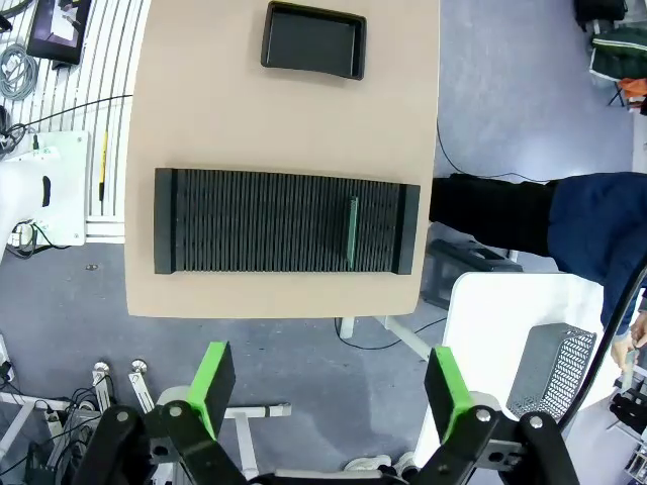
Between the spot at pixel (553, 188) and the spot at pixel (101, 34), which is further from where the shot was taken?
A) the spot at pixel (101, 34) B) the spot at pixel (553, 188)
B

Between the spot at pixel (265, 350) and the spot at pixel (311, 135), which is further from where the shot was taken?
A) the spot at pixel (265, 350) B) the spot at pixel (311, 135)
A

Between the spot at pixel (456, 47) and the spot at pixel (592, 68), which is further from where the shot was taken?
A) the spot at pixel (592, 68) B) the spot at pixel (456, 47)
A

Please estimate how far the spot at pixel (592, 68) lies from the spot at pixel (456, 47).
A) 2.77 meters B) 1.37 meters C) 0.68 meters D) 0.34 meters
B

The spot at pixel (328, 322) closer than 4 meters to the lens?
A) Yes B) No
A

